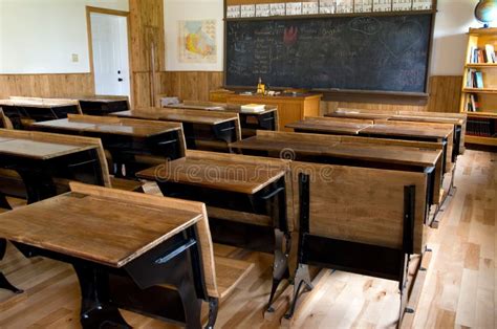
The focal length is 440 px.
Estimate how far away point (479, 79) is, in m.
6.150
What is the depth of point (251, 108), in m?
4.617
